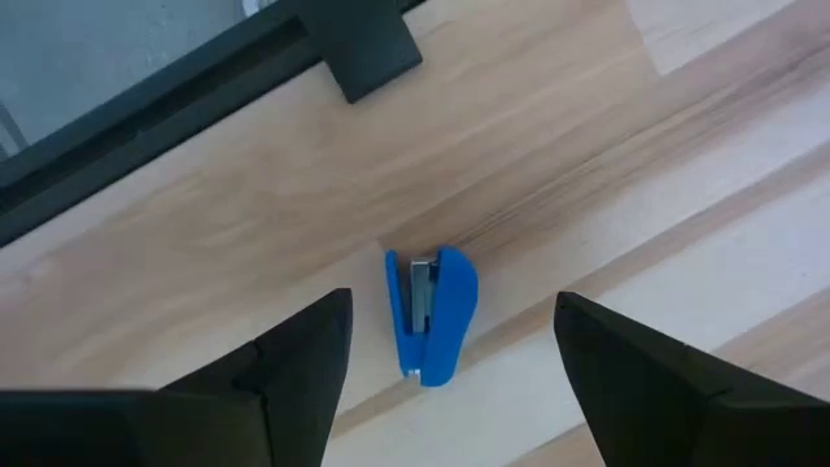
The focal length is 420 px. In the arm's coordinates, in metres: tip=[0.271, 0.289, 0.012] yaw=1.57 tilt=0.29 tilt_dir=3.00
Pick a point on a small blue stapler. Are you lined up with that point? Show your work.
Small blue stapler: pixel (432, 315)
Spot straight below the gripper: (452, 301)
Gap right in the picture ≈ -0.005 m
Gap up in the picture ≈ -0.004 m
Picture right, in the arm's axes = (cos(yaw), sin(yaw)) = (cos(1.57), sin(1.57)) = (0.001, 1.000)
Picture up, in the arm's axes = (-sin(yaw), cos(yaw)) = (-1.000, 0.001)
Move = gap right × picture right + gap up × picture up = -0.005 × (0.001, 1.000) + (-0.004) × (-1.000, 0.001) = (0.004, -0.005) m
Goal = tip + move = (0.271, 0.289) + (0.004, -0.005) = (0.275, 0.284) m
Distance to move = √(0.004² + (-0.005)²) = 0.006 m
Lined up (within 0.02 m)? 0.006 < 0.02, so yes
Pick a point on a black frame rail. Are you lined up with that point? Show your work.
Black frame rail: pixel (195, 90)
Spot straight below the gripper: (452, 301)
Gap right in the picture ≈ -0.073 m
Gap up in the picture ≈ 0.060 m
Picture right, in the arm's axes = (cos(yaw), sin(yaw)) = (cos(1.57), sin(1.57)) = (0.001, 1.000)
Picture up, in the arm's axes = (-sin(yaw), cos(yaw)) = (-1.000, 0.001)
Move = gap right × picture right + gap up × picture up = -0.073 × (0.001, 1.000) + 0.060 × (-1.000, 0.001) = (-0.060, -0.073) m
Goal = tip + move = (0.271, 0.289) + (-0.060, -0.073) = (0.211, 0.216) m
Distance to move = √((-0.060)² + (-0.073)²) = 0.094 m
Lined up (within 0.02 m)? 0.094 ≥ 0.02, so no
